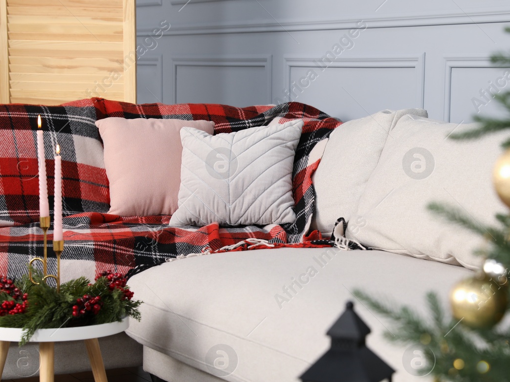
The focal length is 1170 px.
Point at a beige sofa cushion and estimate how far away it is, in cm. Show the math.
Pixel: (281, 323)
Edges: (142, 309), (413, 349)
Size in the image = sqrt((413 - 142)^2 + (349 - 309)^2) = 274 px
Physical size: about 73.8 cm
Depth = focal length * physical size / size in the image = 1170 * 73.8 / 274 = 315.1 cm
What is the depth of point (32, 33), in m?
4.91
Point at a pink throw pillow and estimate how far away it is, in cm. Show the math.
Pixel: (145, 163)
Edges: (135, 216), (153, 118)
Size in the image = sqrt((153 - 135)^2 + (216 - 118)^2) = 100 px
Physical size: about 35.3 cm
Depth = focal length * physical size / size in the image = 1170 * 35.3 / 100 = 413.0 cm
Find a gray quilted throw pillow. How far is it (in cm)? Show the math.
Pixel: (238, 176)
Edges: (178, 198), (295, 154)
Size in the image = sqrt((295 - 178)^2 + (198 - 154)^2) = 125 px
Physical size: about 43.4 cm
Depth = focal length * physical size / size in the image = 1170 * 43.4 / 125 = 406.2 cm
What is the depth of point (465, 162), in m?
3.32
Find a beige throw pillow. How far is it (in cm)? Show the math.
Pixel: (428, 183)
Edges: (379, 249), (501, 132)
Size in the image = sqrt((501 - 379)^2 + (249 - 132)^2) = 169 px
Physical size: about 49.8 cm
Depth = focal length * physical size / size in the image = 1170 * 49.8 / 169 = 344.8 cm
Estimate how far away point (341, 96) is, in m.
5.09
